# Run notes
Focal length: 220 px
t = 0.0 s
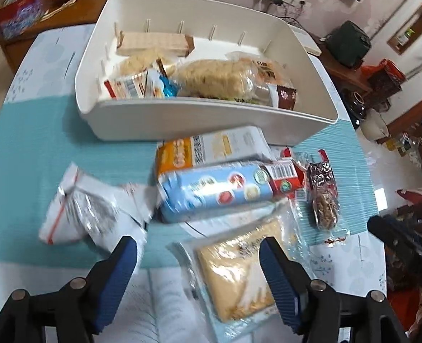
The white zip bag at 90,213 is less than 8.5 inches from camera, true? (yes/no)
Yes

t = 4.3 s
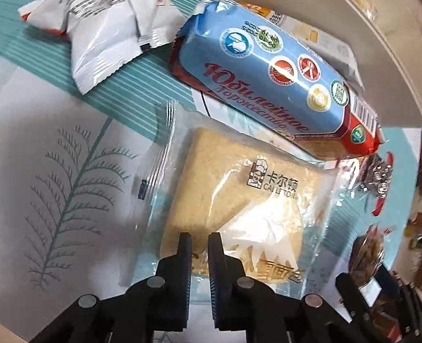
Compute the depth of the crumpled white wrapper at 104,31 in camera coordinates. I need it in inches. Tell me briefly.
Depth: 4.0 inches.

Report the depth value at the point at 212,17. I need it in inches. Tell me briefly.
Around 3.9 inches.

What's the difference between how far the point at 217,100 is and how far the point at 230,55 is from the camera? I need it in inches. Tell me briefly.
Approximately 1.8 inches.

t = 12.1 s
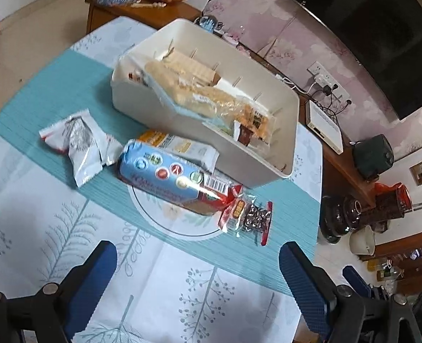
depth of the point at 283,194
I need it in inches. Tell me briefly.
Approximately 17.0 inches.

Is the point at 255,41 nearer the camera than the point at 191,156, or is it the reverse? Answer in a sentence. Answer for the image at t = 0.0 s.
The closer one is the point at 191,156.

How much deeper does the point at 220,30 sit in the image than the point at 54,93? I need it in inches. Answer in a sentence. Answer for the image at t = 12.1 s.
It's 34.1 inches farther away.

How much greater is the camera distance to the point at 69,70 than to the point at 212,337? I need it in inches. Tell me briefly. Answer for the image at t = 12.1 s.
2.4 inches, approximately.

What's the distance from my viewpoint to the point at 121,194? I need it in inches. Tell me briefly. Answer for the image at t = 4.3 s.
5.3 inches, roughly.

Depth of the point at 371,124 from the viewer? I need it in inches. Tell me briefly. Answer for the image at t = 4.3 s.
Looks like 4.9 inches.

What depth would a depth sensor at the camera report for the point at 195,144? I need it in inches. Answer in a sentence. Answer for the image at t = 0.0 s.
The depth is 9.3 inches.

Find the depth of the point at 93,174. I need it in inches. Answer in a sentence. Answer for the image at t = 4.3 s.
It's roughly 5.1 inches from the lens.

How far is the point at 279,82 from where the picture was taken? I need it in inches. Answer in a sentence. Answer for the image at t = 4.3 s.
The depth is 4.5 inches.

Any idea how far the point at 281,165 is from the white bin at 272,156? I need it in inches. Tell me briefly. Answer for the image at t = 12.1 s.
Roughly 1.8 inches in a straight line.

